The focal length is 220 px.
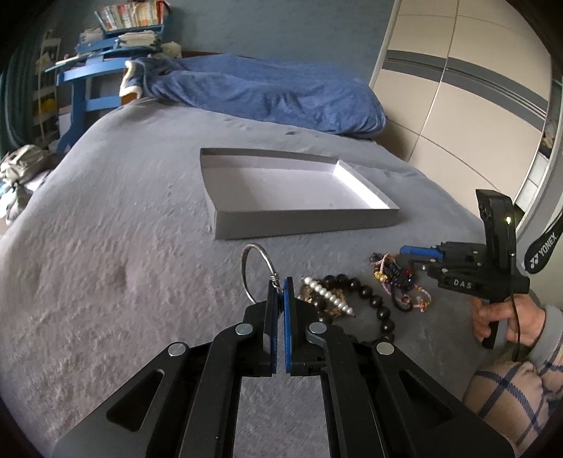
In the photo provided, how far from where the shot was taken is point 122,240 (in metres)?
0.179

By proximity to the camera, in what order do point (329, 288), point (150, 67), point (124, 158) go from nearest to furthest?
point (329, 288) < point (124, 158) < point (150, 67)

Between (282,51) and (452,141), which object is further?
(282,51)

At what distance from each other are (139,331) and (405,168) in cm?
98.3

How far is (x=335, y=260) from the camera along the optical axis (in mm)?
238

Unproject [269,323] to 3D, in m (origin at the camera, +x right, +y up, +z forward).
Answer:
(-0.005, -0.037, 0.082)

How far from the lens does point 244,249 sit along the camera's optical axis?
0.170 m

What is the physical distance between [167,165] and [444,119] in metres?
1.681

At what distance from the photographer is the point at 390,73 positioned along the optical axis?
56.63 inches

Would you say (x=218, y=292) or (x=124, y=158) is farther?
(x=124, y=158)

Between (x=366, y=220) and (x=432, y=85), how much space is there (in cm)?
170.6

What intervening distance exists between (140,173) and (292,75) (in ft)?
3.605

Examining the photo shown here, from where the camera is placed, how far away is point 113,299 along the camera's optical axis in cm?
12.9

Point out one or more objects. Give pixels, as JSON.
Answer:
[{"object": "silver bangle", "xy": [255, 273]}]

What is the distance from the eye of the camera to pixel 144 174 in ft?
0.924

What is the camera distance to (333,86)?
3.178ft

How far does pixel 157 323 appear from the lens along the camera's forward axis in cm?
13.1

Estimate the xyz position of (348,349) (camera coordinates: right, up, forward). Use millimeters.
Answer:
(23, -41, 66)
